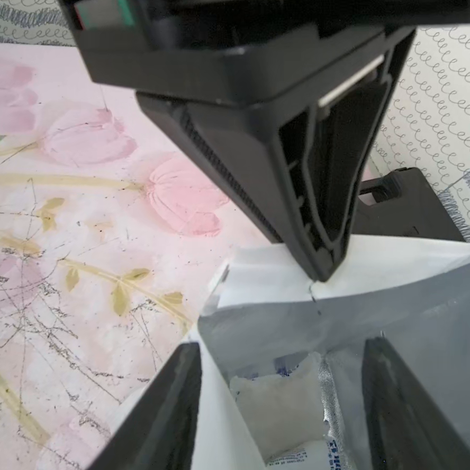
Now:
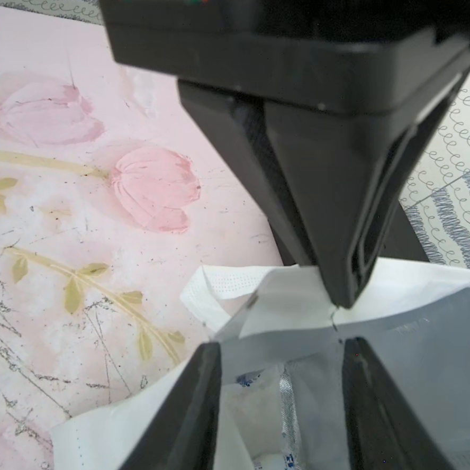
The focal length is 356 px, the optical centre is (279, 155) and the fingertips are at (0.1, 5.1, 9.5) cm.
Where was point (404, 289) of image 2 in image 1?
[391, 264]
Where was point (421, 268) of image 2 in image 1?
[406, 243]
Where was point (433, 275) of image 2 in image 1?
[422, 250]
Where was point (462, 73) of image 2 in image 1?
[386, 56]
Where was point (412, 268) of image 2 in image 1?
[395, 243]
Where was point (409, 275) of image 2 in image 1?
[394, 250]
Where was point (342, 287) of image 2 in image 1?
[308, 260]
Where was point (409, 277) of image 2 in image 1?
[394, 252]
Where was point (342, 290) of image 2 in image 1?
[310, 264]
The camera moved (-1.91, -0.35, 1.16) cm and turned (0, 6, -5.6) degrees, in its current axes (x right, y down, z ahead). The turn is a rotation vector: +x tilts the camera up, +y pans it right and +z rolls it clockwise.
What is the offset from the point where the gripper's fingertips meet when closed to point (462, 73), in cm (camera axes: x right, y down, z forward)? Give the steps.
Same point in image 1: (386, 56)
Lens distortion: small
With the camera's turn undone = (386, 56) rotated by (0, -6, 5.6) degrees = (355, 67)
Disparity in x = 355 - 462 = -107 px
Pixels from centre = 355 - 279 = 76 px
Depth = (focal length · move right - pixels from centre · move ahead) / disparity = (356 · (-1.91) - 76 · 1.16) / (-107) = (-679.96 - 88.16) / (-107) = -768.12 / (-107) = 7.2 cm
Right of the camera ≈ 3.7 cm
Down from the camera ≈ -1.5 cm
From the fingertips = (right, down, depth) - fingertips = (3.7, -1.5, 7.2) - (0.1, 5.1, 9.5) = (3.6, -6.6, -2.3) cm
If I closed now, would that point be between the fingertips? no
